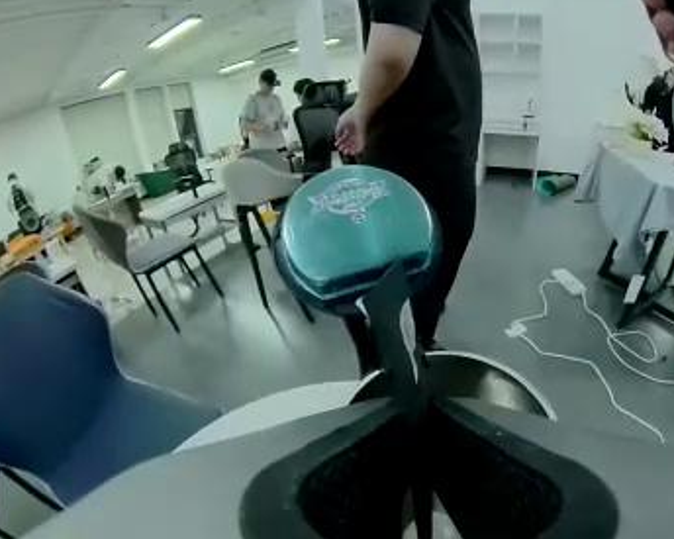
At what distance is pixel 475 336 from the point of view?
4.232 ft

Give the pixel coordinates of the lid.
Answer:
(357,238)

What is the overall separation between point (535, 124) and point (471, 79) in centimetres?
283.2

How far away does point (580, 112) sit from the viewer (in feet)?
7.665

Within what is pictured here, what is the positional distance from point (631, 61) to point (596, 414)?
377.6cm

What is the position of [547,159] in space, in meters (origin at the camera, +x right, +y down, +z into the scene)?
(2.411, -1.316, 2.766)

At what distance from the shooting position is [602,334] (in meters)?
1.040

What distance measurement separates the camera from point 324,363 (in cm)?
139.6

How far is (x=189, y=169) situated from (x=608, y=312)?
604.9 centimetres

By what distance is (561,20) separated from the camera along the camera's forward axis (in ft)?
6.544

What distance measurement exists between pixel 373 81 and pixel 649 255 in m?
1.276

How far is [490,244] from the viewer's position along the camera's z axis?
1.954 m

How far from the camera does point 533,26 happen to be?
2186 mm

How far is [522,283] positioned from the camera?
1512 mm

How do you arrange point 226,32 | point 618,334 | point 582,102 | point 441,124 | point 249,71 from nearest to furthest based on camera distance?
point 441,124, point 618,334, point 582,102, point 226,32, point 249,71

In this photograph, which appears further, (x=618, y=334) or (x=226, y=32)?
(x=226, y=32)

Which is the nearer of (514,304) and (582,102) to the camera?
(514,304)

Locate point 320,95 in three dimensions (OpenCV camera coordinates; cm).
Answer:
(-17.5, -128.8, 206.0)
